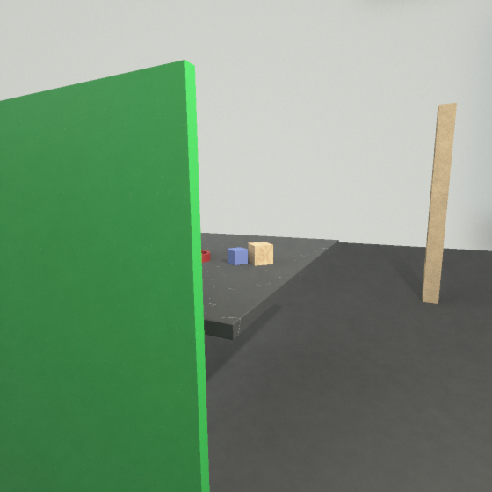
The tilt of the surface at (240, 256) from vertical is 0 degrees.
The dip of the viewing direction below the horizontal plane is 10 degrees.
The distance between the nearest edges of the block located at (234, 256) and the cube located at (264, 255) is 1 centimeter.
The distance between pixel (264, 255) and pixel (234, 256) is 9 centimeters.
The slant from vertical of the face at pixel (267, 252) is 0 degrees.
